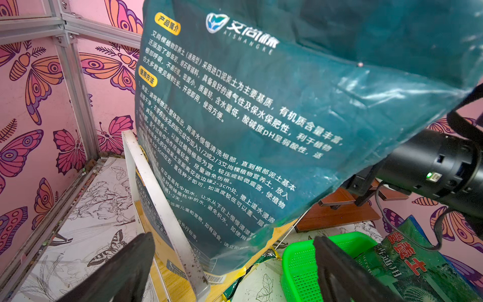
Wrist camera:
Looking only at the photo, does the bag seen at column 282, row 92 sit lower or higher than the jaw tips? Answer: higher
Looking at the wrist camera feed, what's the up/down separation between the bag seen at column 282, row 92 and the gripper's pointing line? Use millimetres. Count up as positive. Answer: 71
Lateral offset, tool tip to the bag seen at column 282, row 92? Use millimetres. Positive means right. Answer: 27
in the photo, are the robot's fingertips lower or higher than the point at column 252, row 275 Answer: higher
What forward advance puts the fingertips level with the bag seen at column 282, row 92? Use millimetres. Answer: 35
